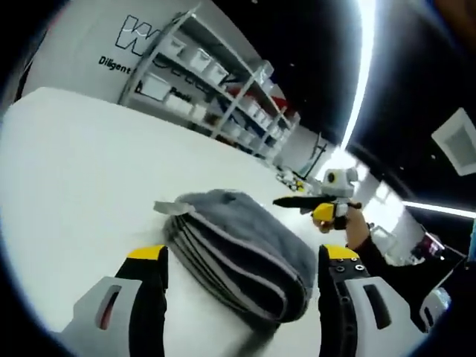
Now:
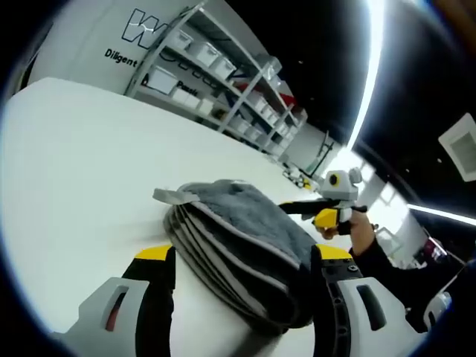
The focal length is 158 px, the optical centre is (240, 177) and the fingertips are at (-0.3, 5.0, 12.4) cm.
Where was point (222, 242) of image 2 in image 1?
[217, 247]
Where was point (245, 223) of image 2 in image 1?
[237, 229]
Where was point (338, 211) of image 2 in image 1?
[334, 206]
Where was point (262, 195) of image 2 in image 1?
[253, 202]
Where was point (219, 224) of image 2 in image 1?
[213, 231]
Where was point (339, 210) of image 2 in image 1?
[335, 206]
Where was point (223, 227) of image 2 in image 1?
[217, 234]
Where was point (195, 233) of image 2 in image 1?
[192, 241]
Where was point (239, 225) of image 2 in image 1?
[231, 232]
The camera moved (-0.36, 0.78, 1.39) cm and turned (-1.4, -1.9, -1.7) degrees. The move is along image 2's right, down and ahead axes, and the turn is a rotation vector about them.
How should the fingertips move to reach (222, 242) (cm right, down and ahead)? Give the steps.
In image 1: (217, 247)
Lens distortion: small
Without the rotation = (217, 247) rotated by (1.4, 1.9, 1.7) degrees = (221, 242)
Shift in x = 221 − 222 = -1 px, too small to triangulate
Estimated depth ≈ 12.5 cm
Right of the camera ≈ -1.5 cm
Down from the camera ≈ 5.5 cm
From the fingertips = (right, down, depth) − fingertips = (-1.5, 5.5, 12.5) − (-0.3, 5.0, 12.4) = (-1.2, 0.5, 0.1) cm
Would the fingertips close on that exact spot? yes
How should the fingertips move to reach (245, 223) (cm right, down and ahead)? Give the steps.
In image 1: (237, 229)
Lens distortion: small
Without the rotation = (237, 229) rotated by (1.4, 1.9, 1.7) degrees = (241, 225)
Shift in x = 241 − 245 = -4 px, too small to triangulate
Estimated depth ≈ 14.1 cm
Right of the camera = (x − centre x) × depth ÷ focal length = (245 − 240) × 14.1 ÷ 158 = 0.4 cm
Down from the camera = (y − centre y) × depth ÷ focal length = (223 − 177) × 14.1 ÷ 158 = 4.1 cm
From the fingertips = (right, down, depth) − fingertips = (0.4, 4.1, 14.1) − (-0.3, 5.0, 12.4) = (0.7, -0.9, 1.7) cm
Would the fingertips close on that exact spot? no
